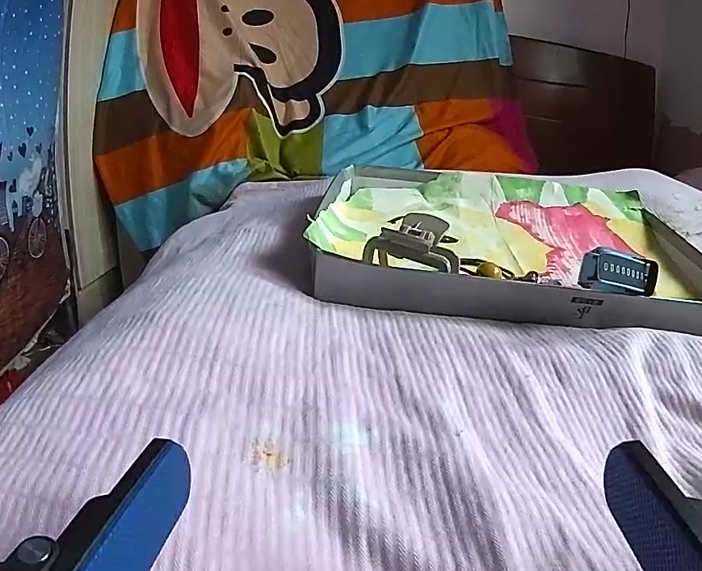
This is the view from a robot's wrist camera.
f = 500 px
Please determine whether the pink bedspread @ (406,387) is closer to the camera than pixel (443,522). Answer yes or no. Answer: no
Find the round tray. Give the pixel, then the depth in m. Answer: not in frame
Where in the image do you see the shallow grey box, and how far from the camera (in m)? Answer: (527,306), 0.308 m
